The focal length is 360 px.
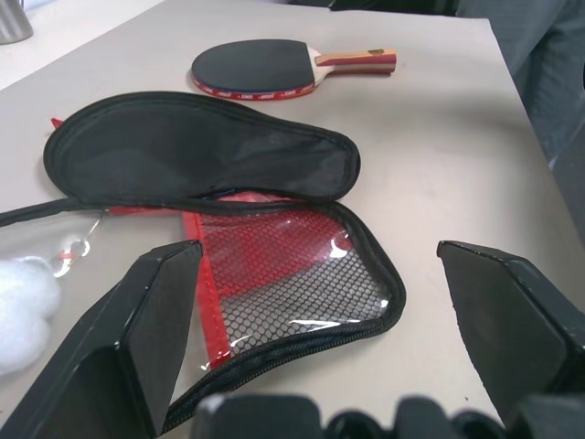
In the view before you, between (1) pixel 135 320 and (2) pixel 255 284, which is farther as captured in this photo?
(2) pixel 255 284

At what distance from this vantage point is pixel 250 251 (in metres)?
0.23

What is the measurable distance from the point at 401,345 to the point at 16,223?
0.27 metres

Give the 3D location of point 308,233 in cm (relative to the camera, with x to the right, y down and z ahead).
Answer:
(1.0, 0.8, 24.6)

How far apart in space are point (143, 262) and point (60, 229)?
212mm

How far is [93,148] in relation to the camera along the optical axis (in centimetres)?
30.7

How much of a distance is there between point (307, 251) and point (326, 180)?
0.222ft

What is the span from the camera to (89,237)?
0.24 metres

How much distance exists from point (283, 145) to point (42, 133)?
8.87 inches

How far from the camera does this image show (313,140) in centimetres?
32.2

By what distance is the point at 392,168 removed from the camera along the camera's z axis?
308 millimetres

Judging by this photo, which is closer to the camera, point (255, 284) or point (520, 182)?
point (255, 284)

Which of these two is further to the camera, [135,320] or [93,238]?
[93,238]

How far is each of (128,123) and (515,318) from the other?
351 millimetres

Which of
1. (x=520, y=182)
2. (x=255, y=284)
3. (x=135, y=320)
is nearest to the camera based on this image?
(x=135, y=320)

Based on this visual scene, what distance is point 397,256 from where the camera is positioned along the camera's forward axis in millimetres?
243

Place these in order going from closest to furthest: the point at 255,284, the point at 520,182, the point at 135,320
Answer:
the point at 135,320, the point at 255,284, the point at 520,182

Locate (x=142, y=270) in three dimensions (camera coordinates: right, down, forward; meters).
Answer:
(-0.031, 0.010, 0.073)

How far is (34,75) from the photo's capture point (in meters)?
0.43

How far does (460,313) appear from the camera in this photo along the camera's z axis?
0.304 ft

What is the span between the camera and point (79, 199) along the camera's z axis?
0.25 m

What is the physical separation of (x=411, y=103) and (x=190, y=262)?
1.176ft

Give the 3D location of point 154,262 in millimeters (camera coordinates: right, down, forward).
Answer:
(-29, 9, 76)
